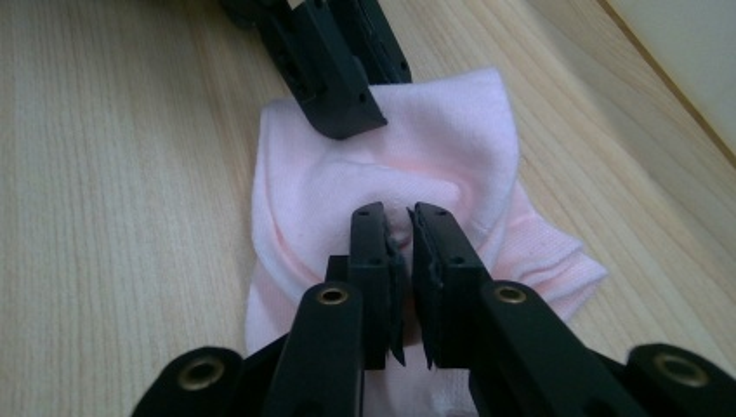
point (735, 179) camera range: 14.9 cm
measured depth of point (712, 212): 14.1 cm
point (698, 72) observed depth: 15.4 cm
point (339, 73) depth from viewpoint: 10.6 cm
